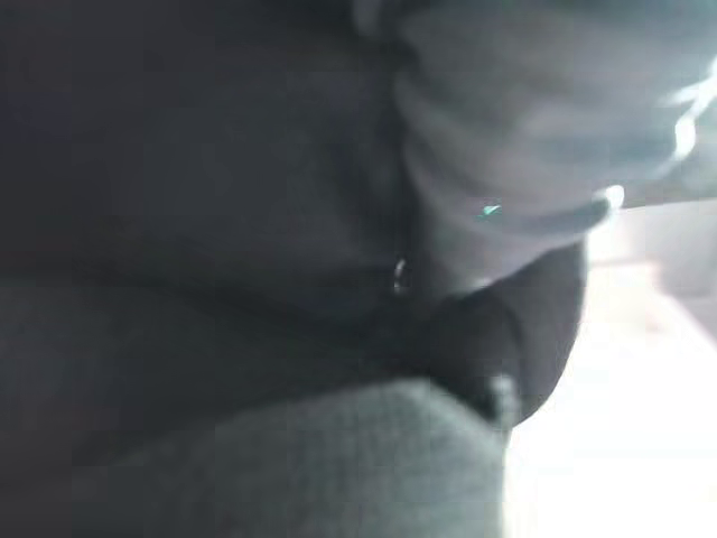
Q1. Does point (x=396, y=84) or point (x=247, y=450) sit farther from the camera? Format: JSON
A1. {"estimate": "point (x=247, y=450)"}

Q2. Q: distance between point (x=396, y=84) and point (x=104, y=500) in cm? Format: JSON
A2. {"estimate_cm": 9.8}

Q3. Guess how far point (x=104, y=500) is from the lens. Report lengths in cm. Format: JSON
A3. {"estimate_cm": 7.1}

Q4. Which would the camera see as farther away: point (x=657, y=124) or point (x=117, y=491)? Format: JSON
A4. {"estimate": "point (x=117, y=491)"}

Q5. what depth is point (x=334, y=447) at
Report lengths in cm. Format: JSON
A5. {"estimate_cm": 8.4}

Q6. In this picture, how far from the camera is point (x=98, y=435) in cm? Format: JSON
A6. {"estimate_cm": 8.2}

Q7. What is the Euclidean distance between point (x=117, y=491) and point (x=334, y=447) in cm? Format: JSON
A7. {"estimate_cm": 4.6}

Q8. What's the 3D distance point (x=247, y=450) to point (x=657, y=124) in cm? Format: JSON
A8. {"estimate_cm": 9.5}

